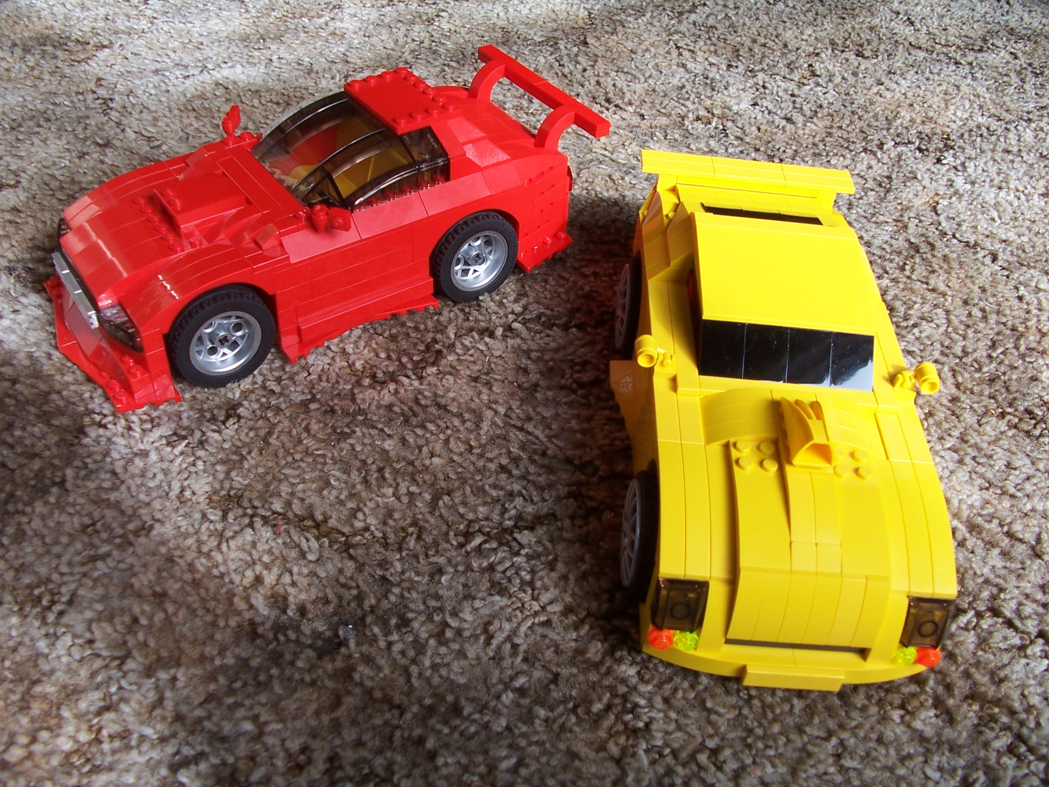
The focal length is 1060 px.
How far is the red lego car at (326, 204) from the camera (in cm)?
47.1
